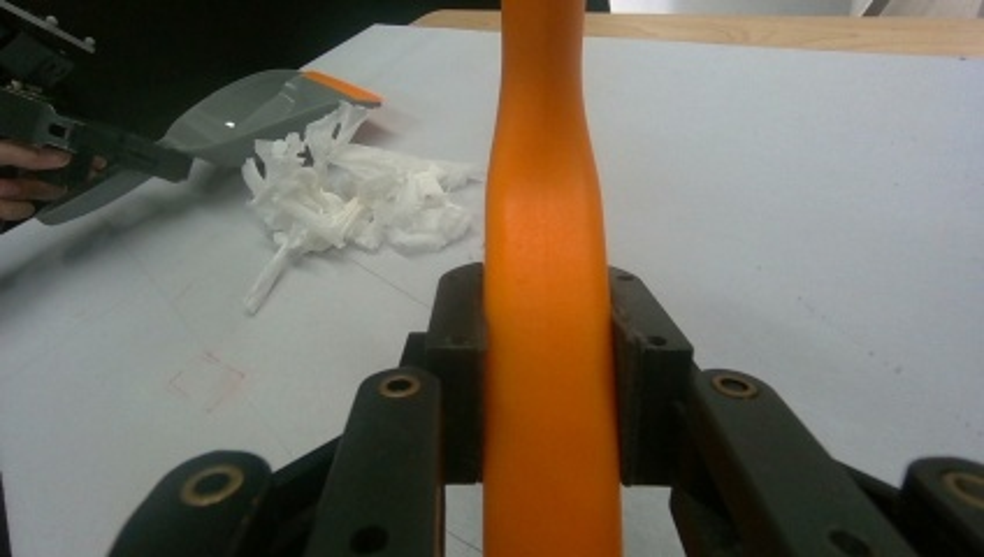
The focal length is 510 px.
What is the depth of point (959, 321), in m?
0.184
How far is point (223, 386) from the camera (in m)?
0.257
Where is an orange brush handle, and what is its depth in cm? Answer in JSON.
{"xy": [551, 444], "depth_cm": 7.7}
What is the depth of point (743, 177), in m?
0.269
